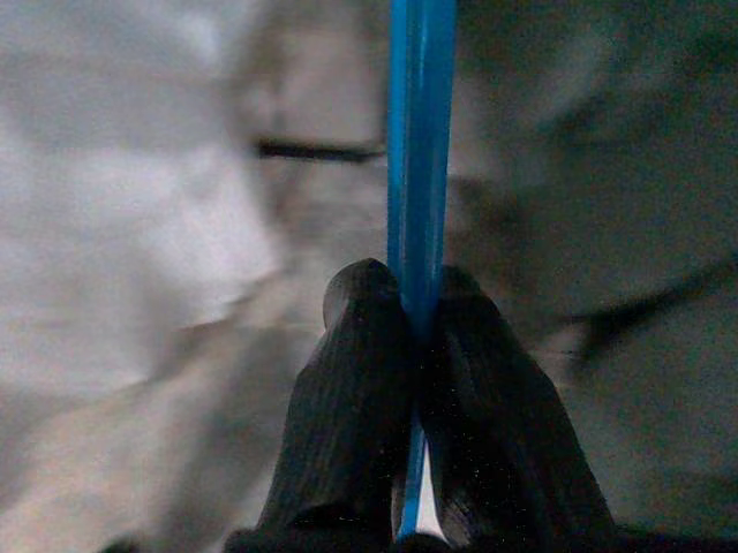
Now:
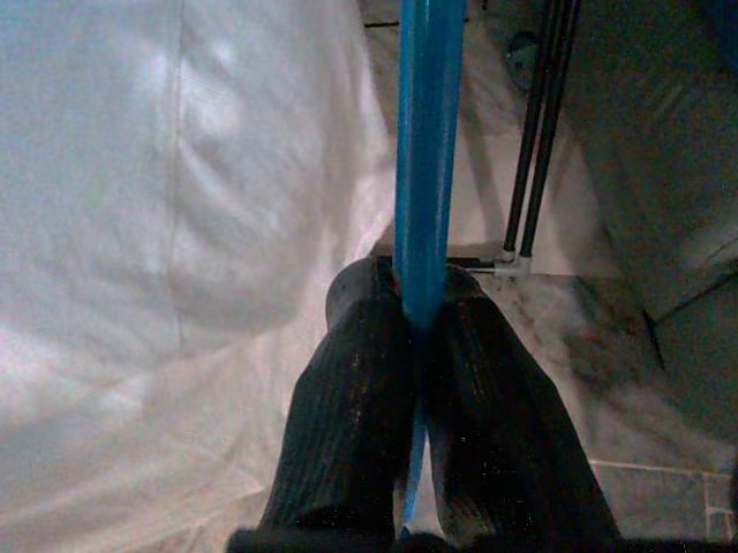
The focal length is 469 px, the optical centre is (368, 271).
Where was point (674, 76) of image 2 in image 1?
out of view
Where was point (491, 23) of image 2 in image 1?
out of view
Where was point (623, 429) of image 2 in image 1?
hidden
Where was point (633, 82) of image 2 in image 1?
out of view
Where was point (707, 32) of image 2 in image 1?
out of view
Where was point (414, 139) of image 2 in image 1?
on the gripper
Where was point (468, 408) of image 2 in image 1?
on the gripper
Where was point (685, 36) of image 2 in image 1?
out of view
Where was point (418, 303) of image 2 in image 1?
on the gripper
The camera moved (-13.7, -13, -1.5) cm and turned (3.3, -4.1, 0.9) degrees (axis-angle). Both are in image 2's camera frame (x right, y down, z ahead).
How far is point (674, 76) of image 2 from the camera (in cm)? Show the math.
In image 1: out of view, so can't triangulate
Depth ≈ 49.1 cm
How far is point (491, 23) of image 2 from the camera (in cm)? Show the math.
In image 1: out of view, so can't triangulate
Depth ≈ 99.9 cm
